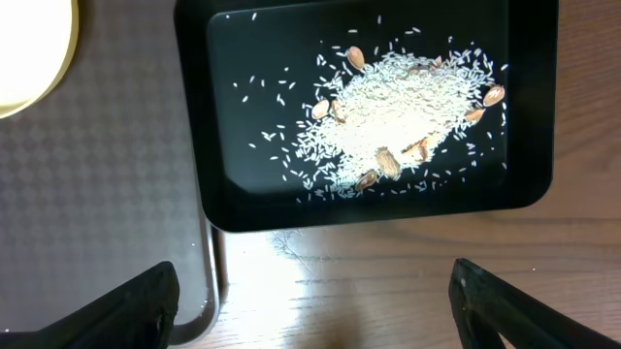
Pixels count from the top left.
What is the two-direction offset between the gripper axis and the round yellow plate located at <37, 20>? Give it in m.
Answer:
Go 0.222 metres to the left and 0.078 metres up.
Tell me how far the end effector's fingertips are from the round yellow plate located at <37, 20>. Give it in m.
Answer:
Distance is 0.316 metres.
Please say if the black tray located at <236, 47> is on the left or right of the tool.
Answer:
Left!
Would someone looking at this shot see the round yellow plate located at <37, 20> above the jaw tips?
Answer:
Yes.
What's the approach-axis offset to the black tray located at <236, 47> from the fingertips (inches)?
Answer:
Something like 8.2 inches.
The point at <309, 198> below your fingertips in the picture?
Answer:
No.
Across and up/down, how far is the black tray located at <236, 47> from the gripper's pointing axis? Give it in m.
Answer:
The sideways and vertical offset from the gripper's axis to the black tray located at <236, 47> is 0.061 metres to the left and 0.057 metres up.
